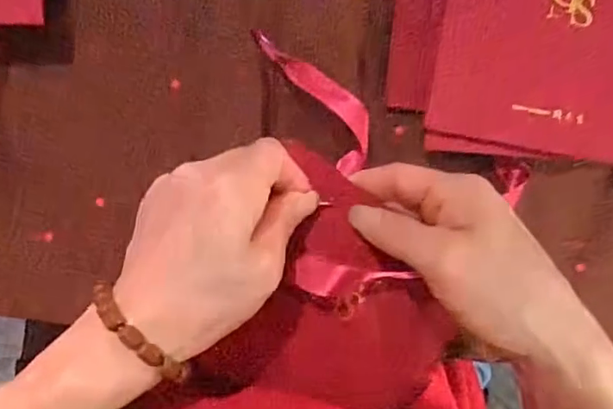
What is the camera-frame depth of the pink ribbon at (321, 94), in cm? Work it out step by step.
Edge pixels: (260, 30), (353, 173)
Actual span across the line of sight ≈ 9.5 cm
Span in the image = √((353 − 260)² + (173 − 30)²) = 171 px
Focal length ≈ 520 px
Distance from the camera = focal length × actual span ÷ span in the image = 520 × 9.5 ÷ 171 = 28.9 cm
